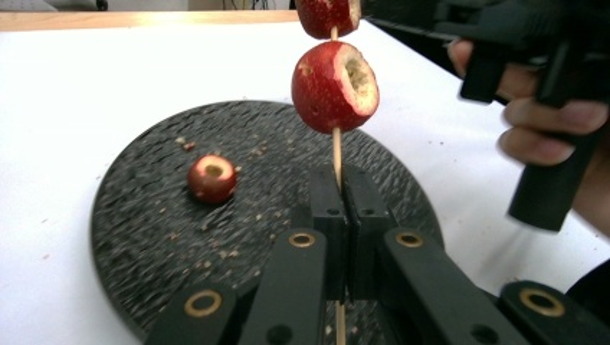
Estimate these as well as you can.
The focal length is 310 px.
The estimated depth of the spot at pixel 98,295 from the camera is 15.2 centimetres.
The real-world distance between the spot at pixel 258,111 and the spot at pixel 410,112 is approximately 19.3 centimetres.
The depth of the spot at pixel 410,112 is 36.2 centimetres.
The real-world distance between the spot at pixel 98,295 and the spot at pixel 566,89 is approximately 23.1 centimetres.
In the real scene, the spot at pixel 275,49 and the spot at pixel 291,259 are separated by 37.7 centimetres, point to point.
The range from the camera to the spot at pixel 258,111 is 25.9 centimetres.
Between the spot at pixel 566,89 and the spot at pixel 291,259, the one closer to the camera is the spot at pixel 291,259.
